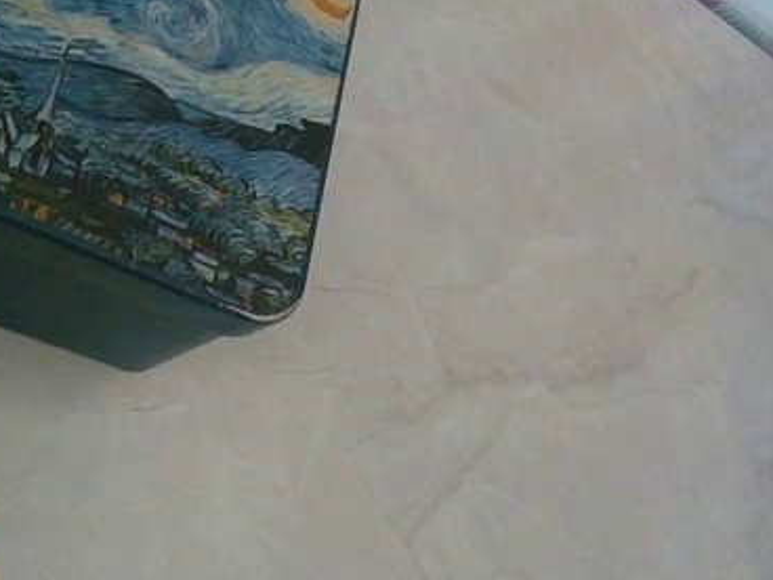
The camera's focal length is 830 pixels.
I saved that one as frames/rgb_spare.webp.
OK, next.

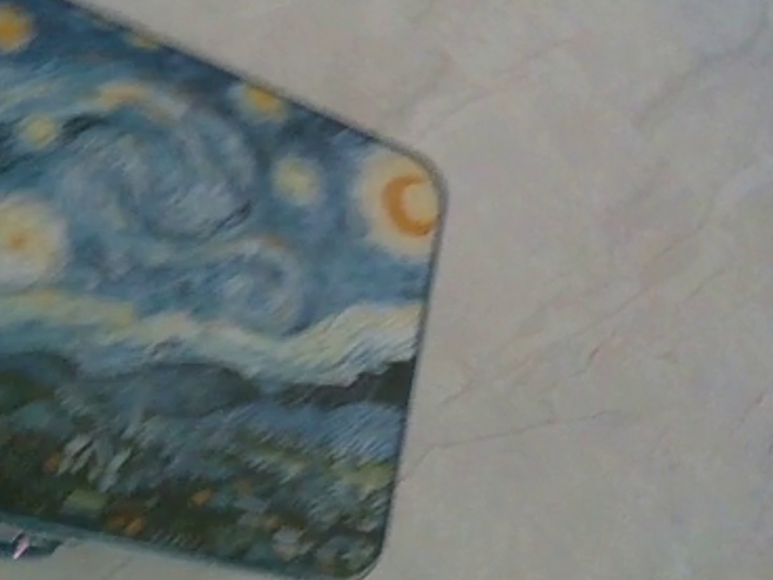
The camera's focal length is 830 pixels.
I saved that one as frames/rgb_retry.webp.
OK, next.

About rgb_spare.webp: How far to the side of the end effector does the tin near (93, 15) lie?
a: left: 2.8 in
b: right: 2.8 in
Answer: a
